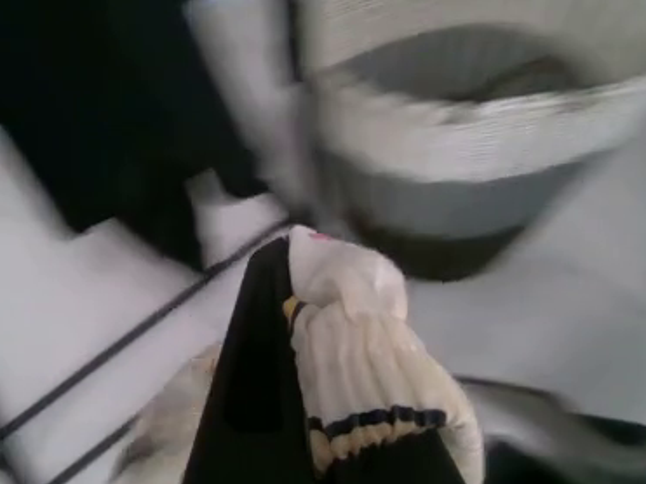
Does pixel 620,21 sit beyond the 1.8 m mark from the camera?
No
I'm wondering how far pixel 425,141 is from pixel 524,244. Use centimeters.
Estimated: 46.8 cm.
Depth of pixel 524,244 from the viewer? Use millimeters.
Looks like 1113 mm.
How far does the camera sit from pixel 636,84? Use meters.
I'd say 0.706 m.
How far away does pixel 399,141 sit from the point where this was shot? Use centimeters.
I'd estimate 75.3 cm.
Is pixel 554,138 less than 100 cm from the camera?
Yes
